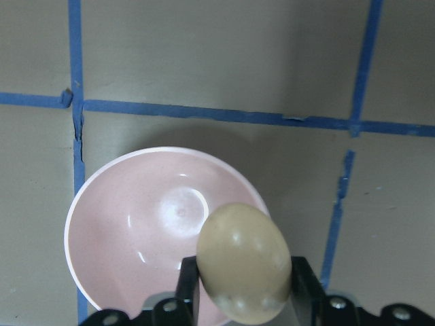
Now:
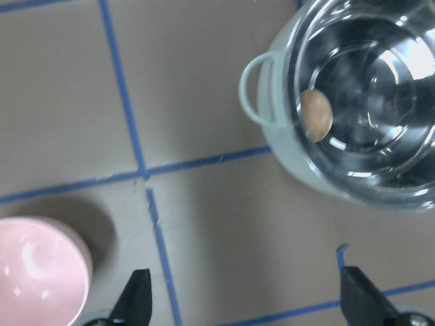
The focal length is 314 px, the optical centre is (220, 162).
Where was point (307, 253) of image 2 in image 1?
out of view
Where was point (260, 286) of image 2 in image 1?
out of view
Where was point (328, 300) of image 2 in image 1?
out of view
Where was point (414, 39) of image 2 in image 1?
out of view
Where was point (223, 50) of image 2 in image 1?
out of view
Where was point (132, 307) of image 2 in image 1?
on the gripper
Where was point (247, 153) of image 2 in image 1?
out of view
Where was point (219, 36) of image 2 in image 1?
out of view
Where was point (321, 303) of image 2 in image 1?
out of view
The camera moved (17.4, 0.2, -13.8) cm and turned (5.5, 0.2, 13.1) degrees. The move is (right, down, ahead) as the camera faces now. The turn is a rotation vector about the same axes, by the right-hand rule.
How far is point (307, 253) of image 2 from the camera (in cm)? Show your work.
In image 1: out of view, so can't triangulate
Estimated depth: about 45.6 cm
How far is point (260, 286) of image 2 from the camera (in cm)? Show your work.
In image 1: out of view, so can't triangulate
Estimated depth: about 46.0 cm
